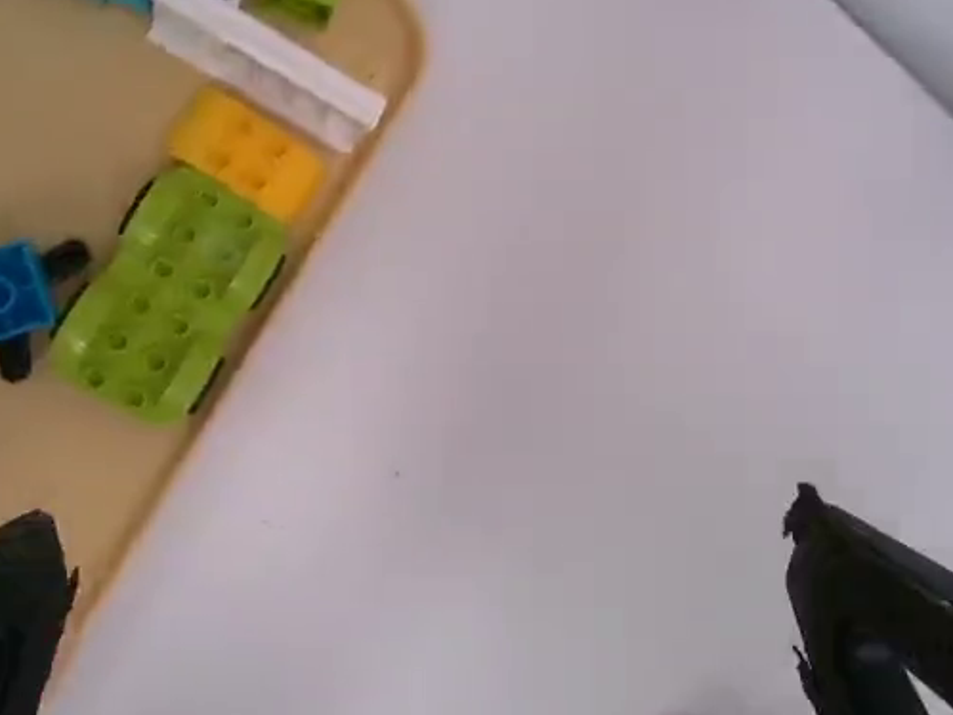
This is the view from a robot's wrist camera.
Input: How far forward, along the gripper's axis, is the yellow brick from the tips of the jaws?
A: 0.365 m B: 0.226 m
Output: B
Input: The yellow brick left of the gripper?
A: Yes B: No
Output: A
